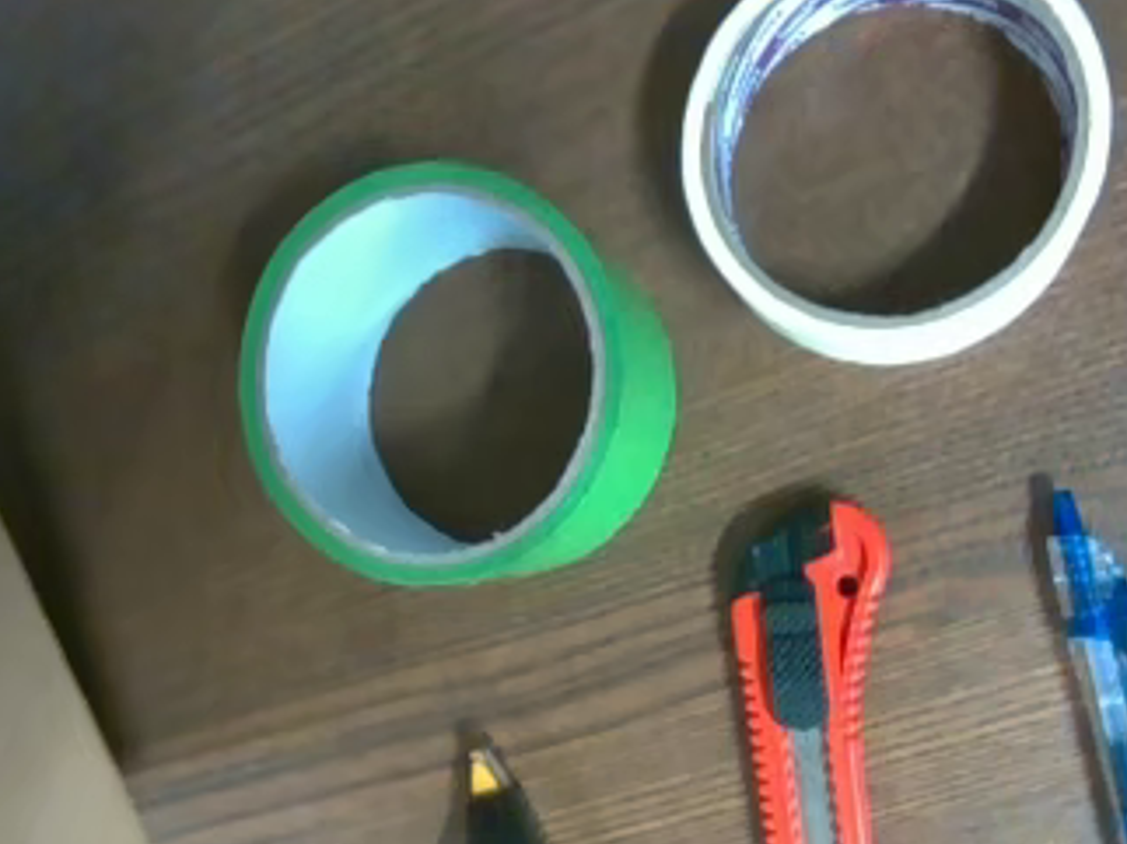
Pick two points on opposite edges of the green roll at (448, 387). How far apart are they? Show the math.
Physical span ≈ 8.7 cm
Endpoints: (305, 531), (589, 246)
Span in the image = √((589 − 305)² + (531 − 246)²) = 402 px
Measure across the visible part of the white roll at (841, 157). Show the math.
Physical span ≈ 8.8 cm
Endpoints: (684, 157), (1104, 157)
Span in the image = 1104 − 684 = 420 px
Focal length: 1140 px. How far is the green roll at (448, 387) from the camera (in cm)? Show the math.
Distance from the camera = focal length × physical span ÷ span in the image = 1140 × 8.7 ÷ 402 = 24.7 cm
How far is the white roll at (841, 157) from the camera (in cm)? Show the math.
Distance from the camera = focal length × physical span ÷ span in the image = 1140 × 8.8 ÷ 420 = 23.9 cm
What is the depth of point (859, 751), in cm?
26.8
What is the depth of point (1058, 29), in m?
0.23
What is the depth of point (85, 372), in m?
0.32
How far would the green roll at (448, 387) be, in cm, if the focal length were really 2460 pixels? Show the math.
Distance from the camera = focal length × physical span ÷ span in the image = 2460 × 8.7 ÷ 402 = 53.2 cm
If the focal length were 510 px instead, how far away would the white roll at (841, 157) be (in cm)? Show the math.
Distance from the camera = focal length × physical span ÷ span in the image = 510 × 8.8 ÷ 420 = 10.7 cm
